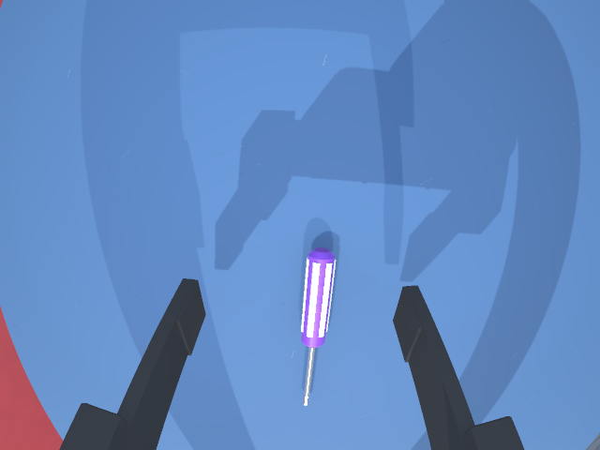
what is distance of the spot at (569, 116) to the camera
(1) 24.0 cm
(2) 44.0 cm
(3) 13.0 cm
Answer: (3)
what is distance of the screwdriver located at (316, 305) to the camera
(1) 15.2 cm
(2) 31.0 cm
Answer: (1)
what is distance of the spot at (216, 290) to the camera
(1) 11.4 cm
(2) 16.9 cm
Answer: (2)
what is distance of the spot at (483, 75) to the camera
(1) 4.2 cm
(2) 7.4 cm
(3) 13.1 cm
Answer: (3)
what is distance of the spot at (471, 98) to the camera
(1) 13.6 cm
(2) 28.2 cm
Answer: (1)
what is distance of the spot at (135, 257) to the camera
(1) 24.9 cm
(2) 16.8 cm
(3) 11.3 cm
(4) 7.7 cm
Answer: (2)
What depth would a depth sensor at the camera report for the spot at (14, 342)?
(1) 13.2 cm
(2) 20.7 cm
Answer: (2)
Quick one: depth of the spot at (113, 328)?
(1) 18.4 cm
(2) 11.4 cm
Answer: (1)
